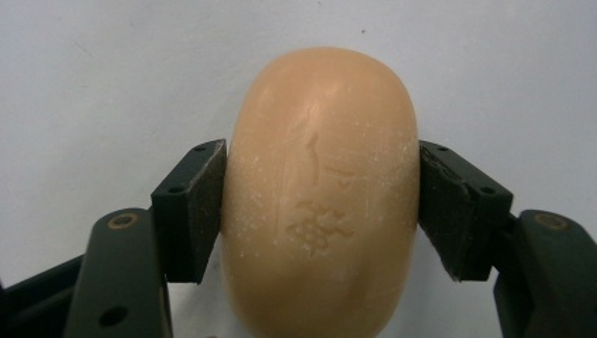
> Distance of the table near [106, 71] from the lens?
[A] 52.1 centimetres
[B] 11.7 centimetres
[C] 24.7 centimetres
[B]
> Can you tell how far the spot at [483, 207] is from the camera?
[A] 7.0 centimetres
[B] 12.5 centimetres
[A]
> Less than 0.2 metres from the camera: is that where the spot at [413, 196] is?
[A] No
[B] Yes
[B]
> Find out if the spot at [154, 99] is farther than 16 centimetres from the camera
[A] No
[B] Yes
[A]
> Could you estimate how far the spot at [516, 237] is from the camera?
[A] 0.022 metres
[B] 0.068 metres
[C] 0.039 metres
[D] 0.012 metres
[B]
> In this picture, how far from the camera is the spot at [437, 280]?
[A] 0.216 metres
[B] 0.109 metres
[B]
